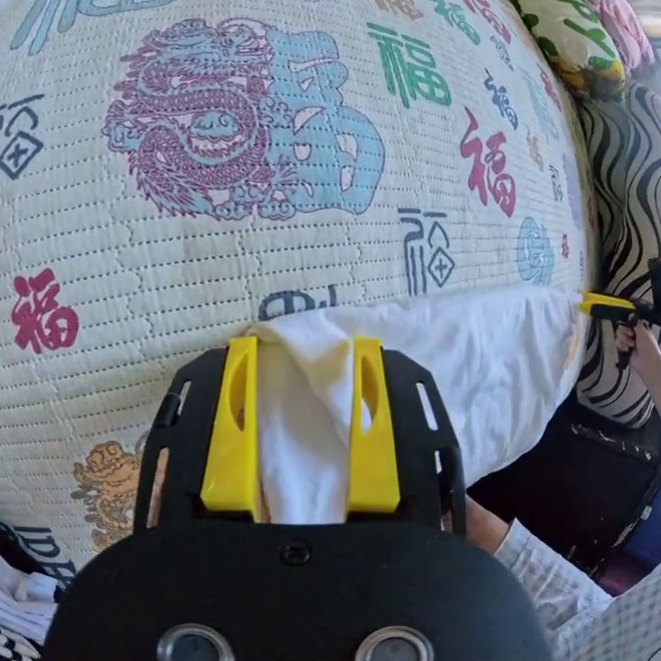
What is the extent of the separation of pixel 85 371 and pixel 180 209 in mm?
118

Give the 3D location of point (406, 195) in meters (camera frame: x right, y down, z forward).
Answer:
(0.066, -0.112, 0.217)

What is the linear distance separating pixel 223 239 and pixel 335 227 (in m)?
0.079

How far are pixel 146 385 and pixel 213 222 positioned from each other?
11.2cm

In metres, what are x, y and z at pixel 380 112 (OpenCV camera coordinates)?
(0.046, -0.183, 0.194)

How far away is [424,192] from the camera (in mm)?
225

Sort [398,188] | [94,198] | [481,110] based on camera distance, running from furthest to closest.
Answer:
[481,110], [398,188], [94,198]

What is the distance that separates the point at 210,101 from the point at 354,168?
0.371 ft

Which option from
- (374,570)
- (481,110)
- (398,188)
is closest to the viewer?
(374,570)

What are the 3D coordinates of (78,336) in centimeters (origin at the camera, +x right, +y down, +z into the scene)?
(-15.1, 0.4, 12.6)

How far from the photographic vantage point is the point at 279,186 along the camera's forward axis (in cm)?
16.7

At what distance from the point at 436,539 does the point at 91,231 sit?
0.203 m

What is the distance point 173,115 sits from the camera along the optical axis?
12.6cm

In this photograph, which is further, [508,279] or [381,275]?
[508,279]

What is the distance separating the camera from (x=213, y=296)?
0.535 feet

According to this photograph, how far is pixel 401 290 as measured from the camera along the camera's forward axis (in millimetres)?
230

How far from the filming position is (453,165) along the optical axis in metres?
0.239

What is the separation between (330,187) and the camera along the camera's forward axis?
0.604 feet

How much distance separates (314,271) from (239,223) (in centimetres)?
5.9

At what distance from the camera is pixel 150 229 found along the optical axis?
0.450 ft

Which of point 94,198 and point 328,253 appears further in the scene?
point 328,253

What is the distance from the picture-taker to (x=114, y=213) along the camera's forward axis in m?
0.124

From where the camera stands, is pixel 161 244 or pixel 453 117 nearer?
pixel 161 244
